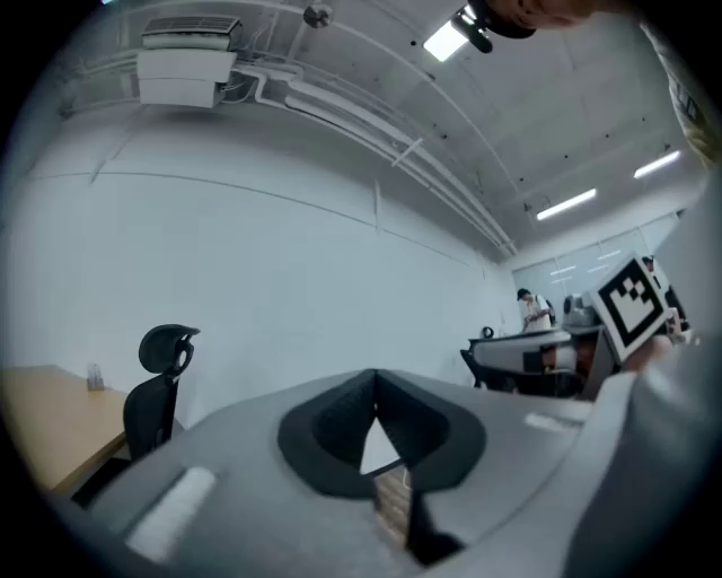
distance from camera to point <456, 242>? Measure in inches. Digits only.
99.6
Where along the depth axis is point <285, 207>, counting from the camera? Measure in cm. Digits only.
112.1
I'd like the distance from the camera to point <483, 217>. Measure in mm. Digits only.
2269
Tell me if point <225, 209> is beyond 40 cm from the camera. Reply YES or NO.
YES
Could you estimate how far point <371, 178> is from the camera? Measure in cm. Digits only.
176.5
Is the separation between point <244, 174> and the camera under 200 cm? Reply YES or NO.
YES
